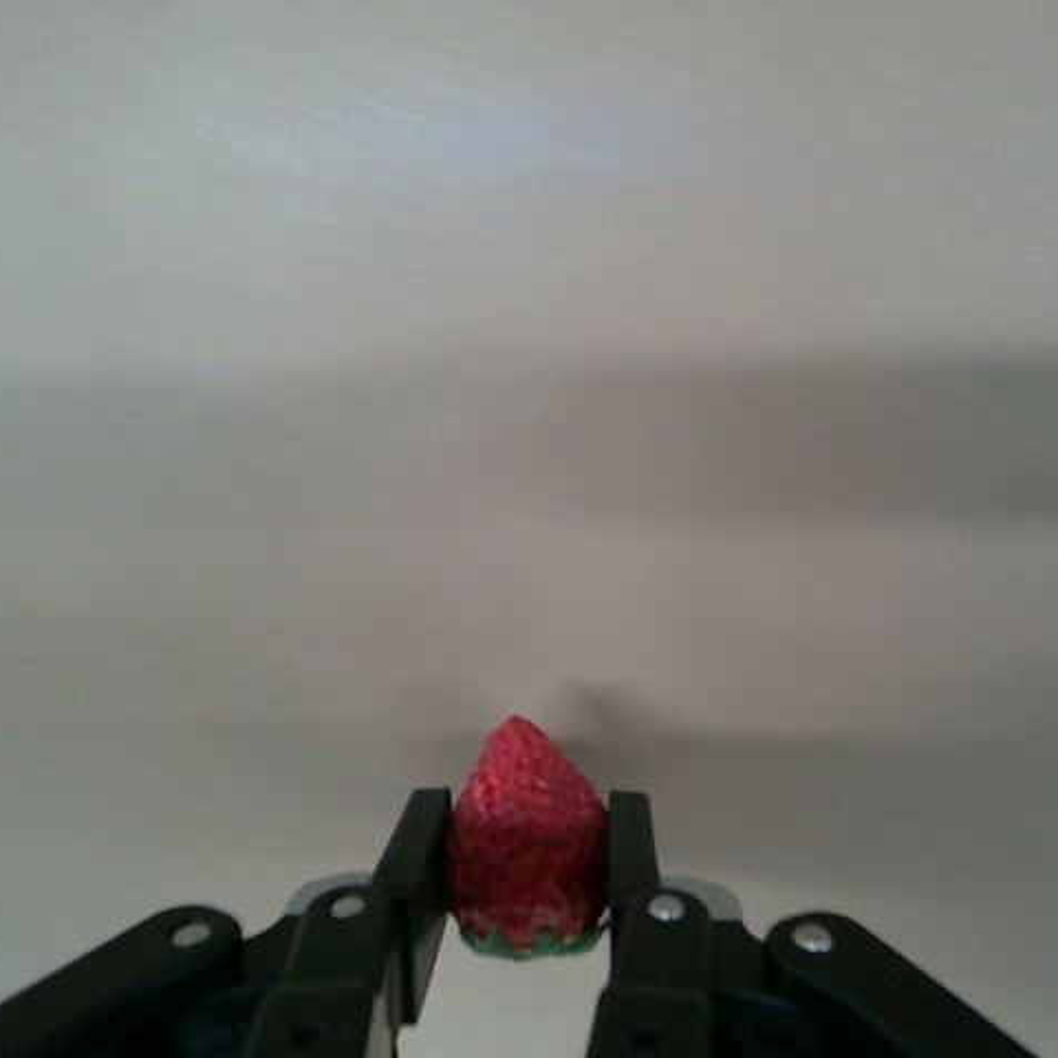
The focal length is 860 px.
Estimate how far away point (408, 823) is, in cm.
14.3
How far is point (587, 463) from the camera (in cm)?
16.7
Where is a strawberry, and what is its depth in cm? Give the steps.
Pixel: (530, 838)
Edge pixels: (527, 721), (527, 957)
Size in the image = 957 − 721 = 236 px
True size ≈ 4.0 cm
Distance from the camera = focal length × true size ÷ size in the image = 860 × 4.0 ÷ 236 = 14.6 cm
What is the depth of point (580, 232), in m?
0.155
